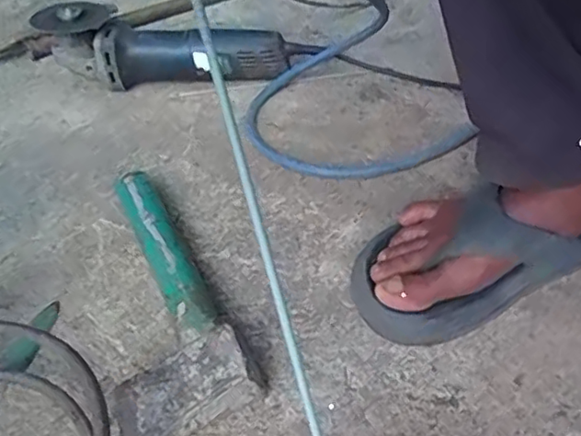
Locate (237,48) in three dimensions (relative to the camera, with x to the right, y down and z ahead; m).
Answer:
(-0.062, -0.200, 0.728)

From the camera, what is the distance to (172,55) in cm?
72.5

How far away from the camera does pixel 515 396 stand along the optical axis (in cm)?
39.8

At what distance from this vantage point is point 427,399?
0.402 meters

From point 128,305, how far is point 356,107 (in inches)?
13.59

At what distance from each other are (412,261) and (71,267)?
0.938 feet

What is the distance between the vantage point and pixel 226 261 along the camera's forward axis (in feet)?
1.685

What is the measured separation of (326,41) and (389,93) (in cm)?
16.9

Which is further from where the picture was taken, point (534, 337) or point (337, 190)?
point (337, 190)

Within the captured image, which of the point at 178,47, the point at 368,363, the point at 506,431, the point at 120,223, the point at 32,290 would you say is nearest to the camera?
the point at 506,431

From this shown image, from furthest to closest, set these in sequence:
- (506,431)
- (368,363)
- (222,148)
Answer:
(222,148)
(368,363)
(506,431)

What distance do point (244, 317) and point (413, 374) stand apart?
0.133 m

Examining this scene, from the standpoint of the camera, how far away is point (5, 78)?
31.68 inches

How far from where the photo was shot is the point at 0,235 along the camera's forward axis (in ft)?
1.841

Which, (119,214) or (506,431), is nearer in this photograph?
(506,431)

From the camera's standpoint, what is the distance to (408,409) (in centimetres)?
39.8

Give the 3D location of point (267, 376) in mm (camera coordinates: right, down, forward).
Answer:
(-16, 110, 424)

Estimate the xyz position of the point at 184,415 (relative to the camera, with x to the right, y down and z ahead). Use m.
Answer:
(-0.067, 0.124, 0.385)

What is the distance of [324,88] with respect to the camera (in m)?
0.721

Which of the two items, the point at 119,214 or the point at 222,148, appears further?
the point at 222,148

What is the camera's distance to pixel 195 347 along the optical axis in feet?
1.340

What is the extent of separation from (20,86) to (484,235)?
0.625 meters

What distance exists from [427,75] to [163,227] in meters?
0.406
